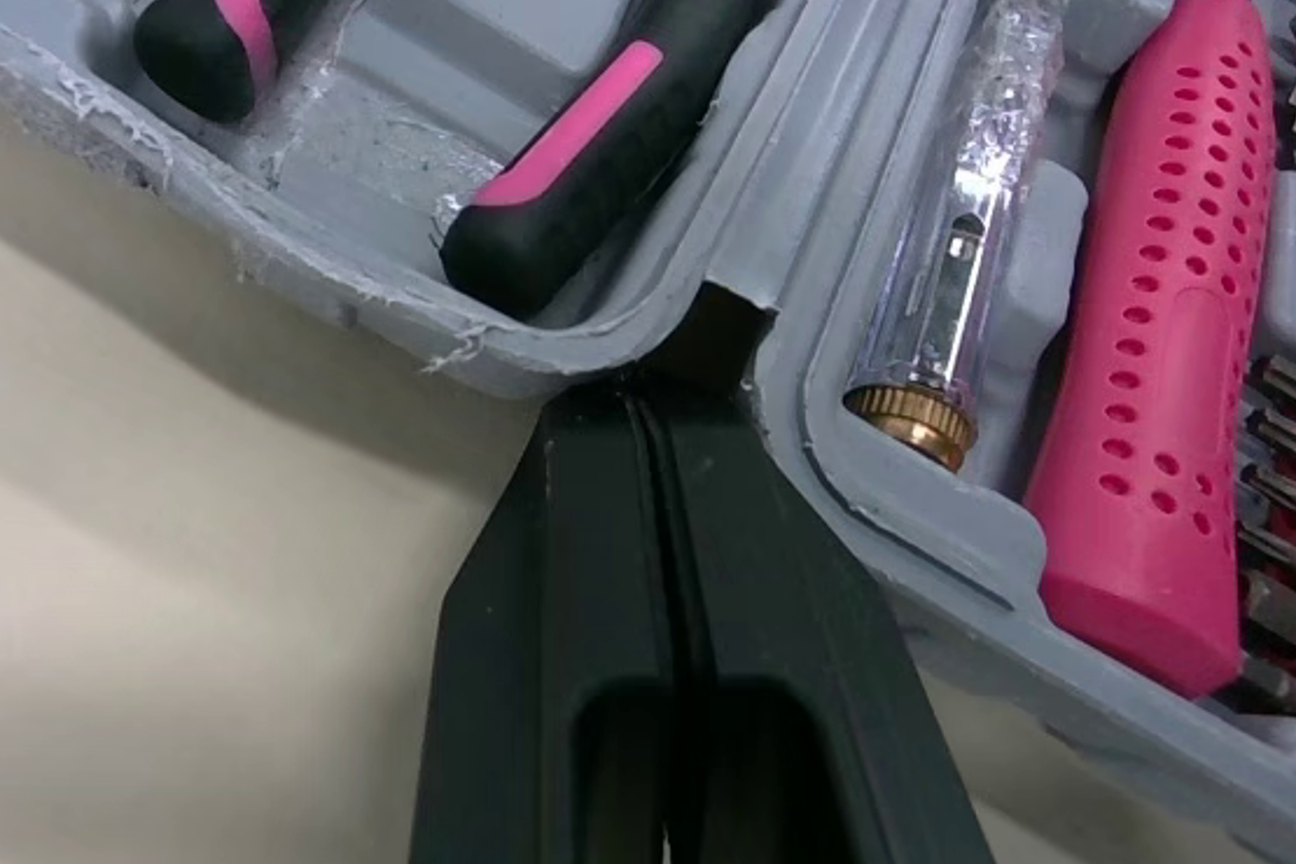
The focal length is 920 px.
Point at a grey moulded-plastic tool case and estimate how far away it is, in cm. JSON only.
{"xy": [484, 5], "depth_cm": 10.5}
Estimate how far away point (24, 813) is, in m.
0.080
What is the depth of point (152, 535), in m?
0.091
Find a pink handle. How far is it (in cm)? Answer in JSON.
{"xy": [1129, 496], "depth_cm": 9.2}
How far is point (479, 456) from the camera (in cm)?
9.8
